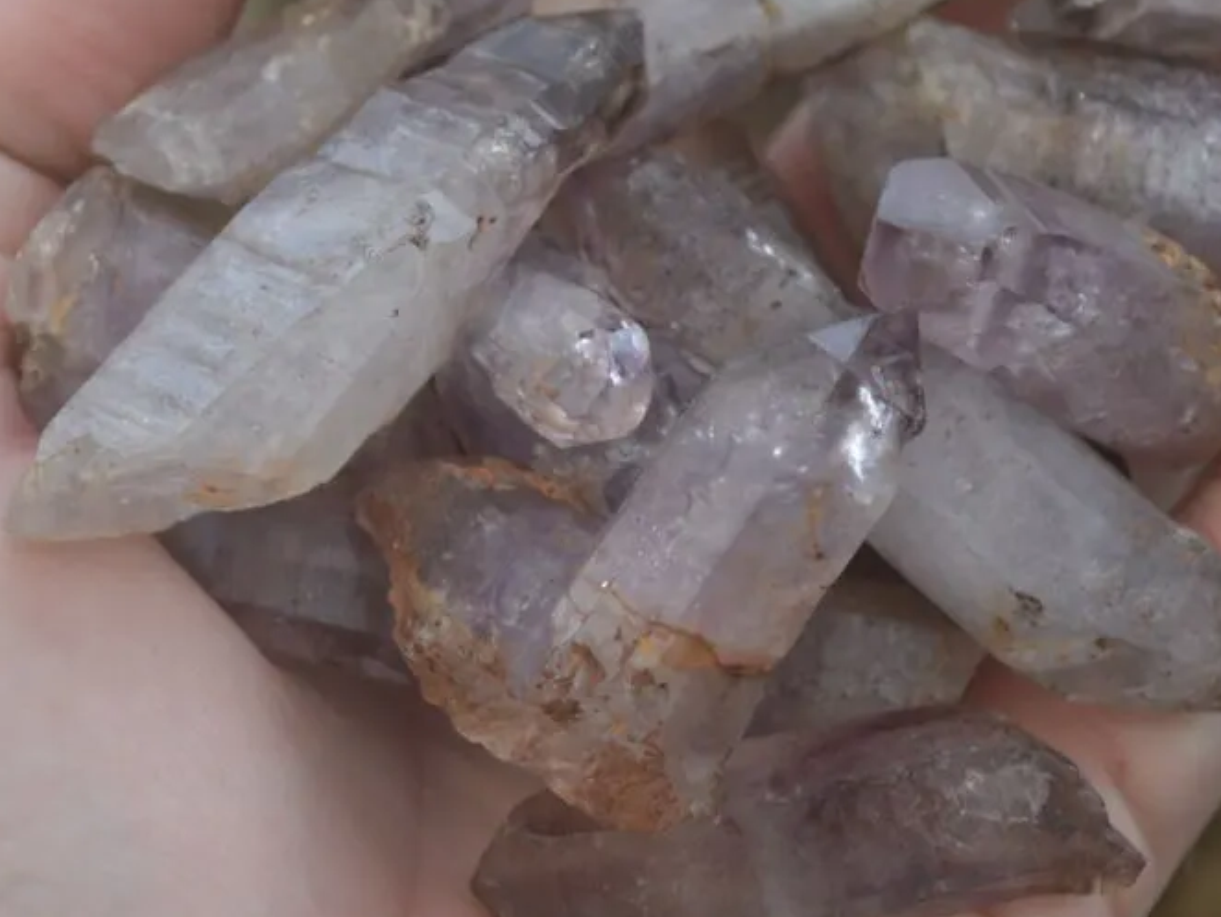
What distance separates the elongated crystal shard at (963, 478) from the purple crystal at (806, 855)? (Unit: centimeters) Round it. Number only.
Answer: 3
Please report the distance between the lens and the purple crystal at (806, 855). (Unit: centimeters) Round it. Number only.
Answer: 26
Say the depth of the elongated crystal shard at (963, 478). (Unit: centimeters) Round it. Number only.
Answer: 27
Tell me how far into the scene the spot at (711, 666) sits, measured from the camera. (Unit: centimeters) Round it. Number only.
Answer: 25
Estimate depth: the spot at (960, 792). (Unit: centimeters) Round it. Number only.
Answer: 26
